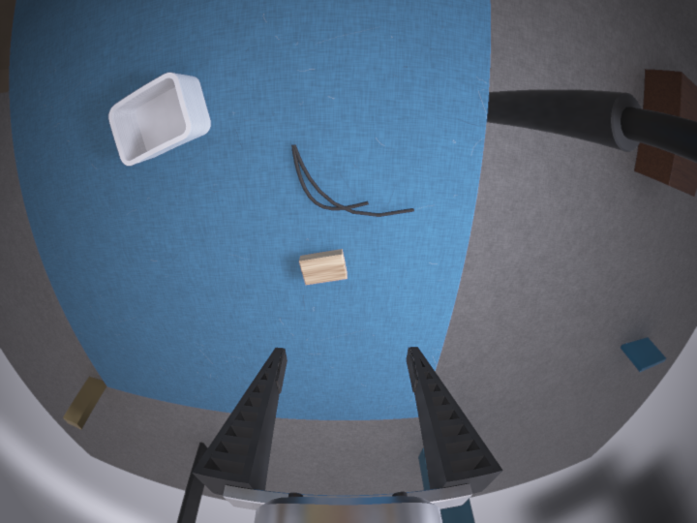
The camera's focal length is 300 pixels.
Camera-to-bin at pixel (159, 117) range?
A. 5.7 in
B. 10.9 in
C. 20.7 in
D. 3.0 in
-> B.
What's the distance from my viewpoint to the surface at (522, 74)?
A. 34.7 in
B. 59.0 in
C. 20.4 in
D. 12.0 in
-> A.
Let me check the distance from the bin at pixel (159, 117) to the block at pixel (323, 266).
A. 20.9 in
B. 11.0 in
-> B.
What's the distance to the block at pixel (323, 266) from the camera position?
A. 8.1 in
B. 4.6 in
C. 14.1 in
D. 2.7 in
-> C.
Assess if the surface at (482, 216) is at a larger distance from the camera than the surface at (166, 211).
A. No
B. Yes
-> B.
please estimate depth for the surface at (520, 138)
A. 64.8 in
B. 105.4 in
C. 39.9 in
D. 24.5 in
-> C.
